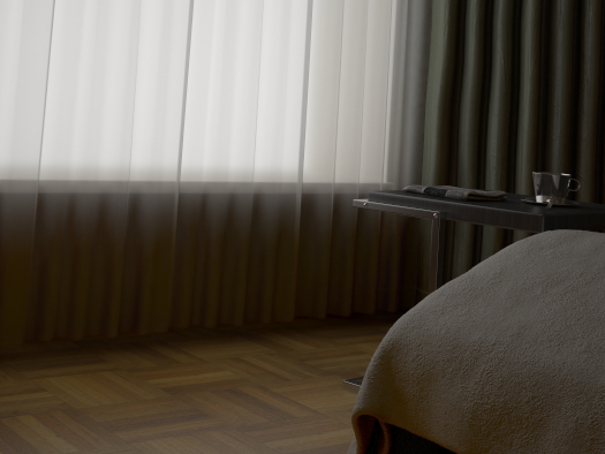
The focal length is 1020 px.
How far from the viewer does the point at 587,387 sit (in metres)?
1.60

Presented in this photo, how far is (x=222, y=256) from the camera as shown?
320cm

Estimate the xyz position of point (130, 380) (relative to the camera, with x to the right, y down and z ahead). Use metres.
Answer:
(-0.44, 0.39, 2.70)

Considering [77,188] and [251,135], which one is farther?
[251,135]

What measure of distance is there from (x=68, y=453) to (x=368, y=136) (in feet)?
5.69

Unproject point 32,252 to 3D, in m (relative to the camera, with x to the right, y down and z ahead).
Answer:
(-0.74, 0.07, 2.80)

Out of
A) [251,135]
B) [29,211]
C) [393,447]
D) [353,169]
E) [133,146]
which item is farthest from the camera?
[353,169]

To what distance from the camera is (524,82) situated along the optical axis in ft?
11.5

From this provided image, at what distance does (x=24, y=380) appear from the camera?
2.62m

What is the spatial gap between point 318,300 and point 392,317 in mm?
423

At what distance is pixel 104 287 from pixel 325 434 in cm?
89

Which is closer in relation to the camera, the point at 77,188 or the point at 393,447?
the point at 393,447

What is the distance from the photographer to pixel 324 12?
334 cm

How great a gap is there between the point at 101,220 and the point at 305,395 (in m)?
0.77

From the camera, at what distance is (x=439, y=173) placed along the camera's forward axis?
3599 millimetres

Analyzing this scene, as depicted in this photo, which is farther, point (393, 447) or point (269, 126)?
point (269, 126)

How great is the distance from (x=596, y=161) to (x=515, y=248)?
166 centimetres

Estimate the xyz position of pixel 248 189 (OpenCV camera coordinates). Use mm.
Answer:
(-169, -116, 3198)

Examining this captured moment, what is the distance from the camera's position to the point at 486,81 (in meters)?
3.59

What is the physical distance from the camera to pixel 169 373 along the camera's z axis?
2.79 meters

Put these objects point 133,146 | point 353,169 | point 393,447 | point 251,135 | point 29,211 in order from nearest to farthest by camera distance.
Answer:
point 393,447 < point 29,211 < point 133,146 < point 251,135 < point 353,169

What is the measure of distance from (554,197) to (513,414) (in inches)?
42.5

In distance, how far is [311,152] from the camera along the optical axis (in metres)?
3.40
